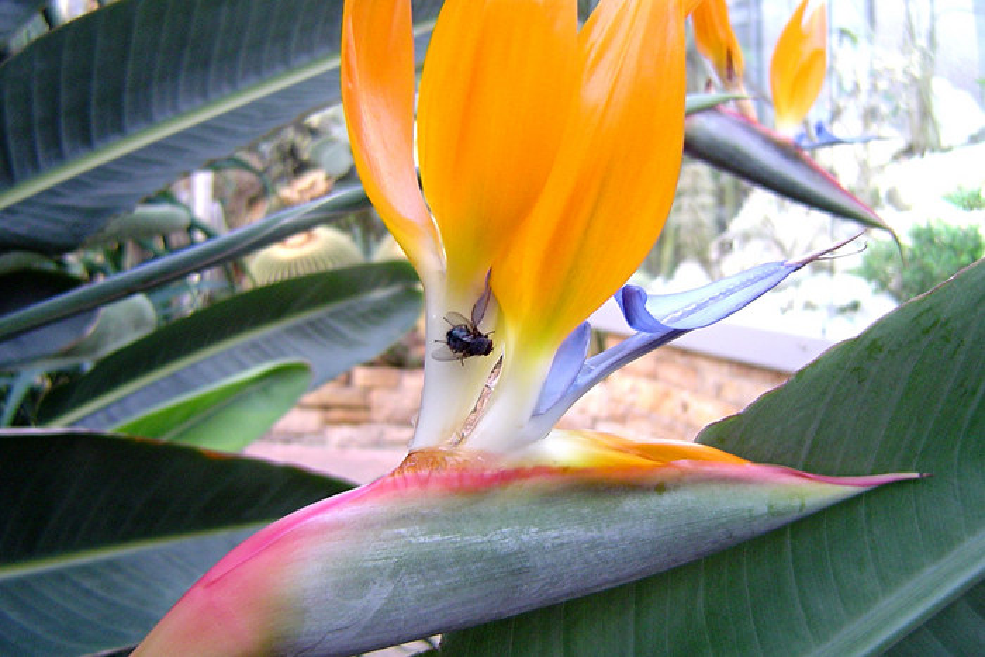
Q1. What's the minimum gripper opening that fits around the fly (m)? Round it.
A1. 0.01 m

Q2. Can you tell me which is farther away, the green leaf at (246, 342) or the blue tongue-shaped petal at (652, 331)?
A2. the green leaf

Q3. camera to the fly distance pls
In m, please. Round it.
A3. 0.26 m

